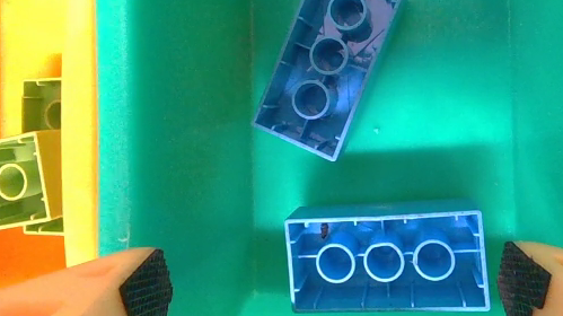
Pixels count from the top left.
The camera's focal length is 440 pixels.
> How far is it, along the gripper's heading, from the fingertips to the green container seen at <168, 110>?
3.2 cm
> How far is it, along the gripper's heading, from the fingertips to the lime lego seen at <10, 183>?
6.2 cm
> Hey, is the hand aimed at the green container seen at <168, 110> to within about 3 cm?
No
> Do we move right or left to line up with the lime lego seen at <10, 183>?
Left
